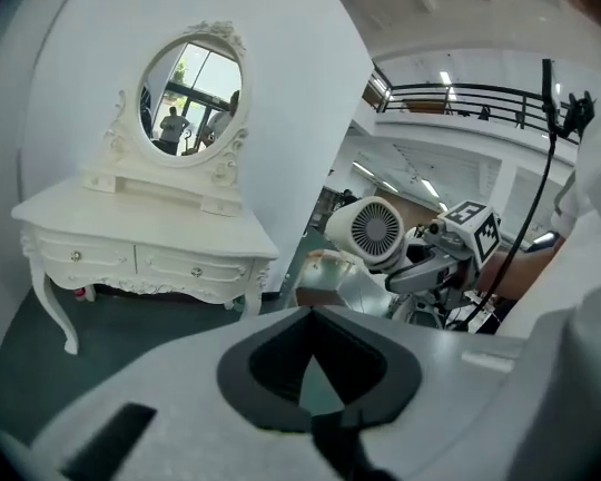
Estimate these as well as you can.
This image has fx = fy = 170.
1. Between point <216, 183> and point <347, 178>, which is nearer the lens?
point <216, 183>
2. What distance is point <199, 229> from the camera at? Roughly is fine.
57 centimetres
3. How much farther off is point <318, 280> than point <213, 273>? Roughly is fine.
60 centimetres
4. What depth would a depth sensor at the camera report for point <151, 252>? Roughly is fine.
42 centimetres
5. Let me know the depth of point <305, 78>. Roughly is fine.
69 centimetres
